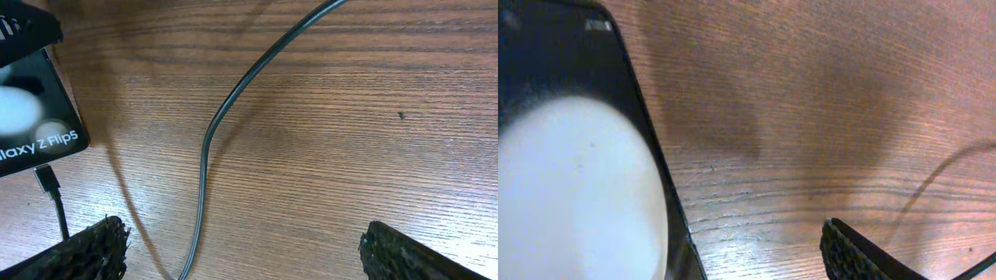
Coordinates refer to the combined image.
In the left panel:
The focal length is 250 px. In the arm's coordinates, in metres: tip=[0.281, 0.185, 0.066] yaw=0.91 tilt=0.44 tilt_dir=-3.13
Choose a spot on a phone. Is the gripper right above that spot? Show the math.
Phone: at (35, 116)
Spot straight below the gripper: (279, 182)
Error right in the image ≈ -0.171 m
Error up in the image ≈ 0.042 m
Image right, in the arm's axes = (cos(yaw), sin(yaw)) = (cos(0.91), sin(0.91)) = (0.614, 0.790)
Image up, in the arm's axes = (-sin(yaw), cos(yaw)) = (-0.790, 0.614)
Move = error right × image right + error up × image up = -0.171 × (0.614, 0.790) + 0.042 × (-0.790, 0.614) = (-0.138, -0.109) m
New position = tip + move = (0.281, 0.185) + (-0.138, -0.109) = (0.143, 0.076) m
Distance to move = √((-0.138)² + (-0.109)²) = 0.176 m
Lined up (within 0.02 m)? 0.176 ≥ 0.02, so no
